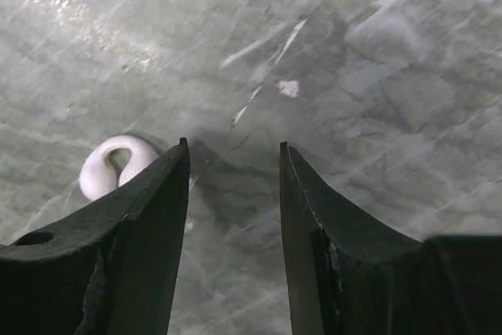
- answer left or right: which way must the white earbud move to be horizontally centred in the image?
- Right
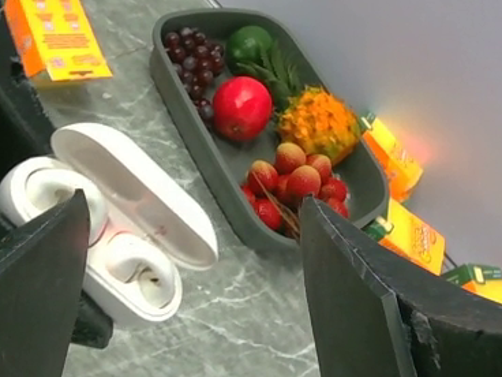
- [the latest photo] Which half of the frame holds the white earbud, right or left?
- Left
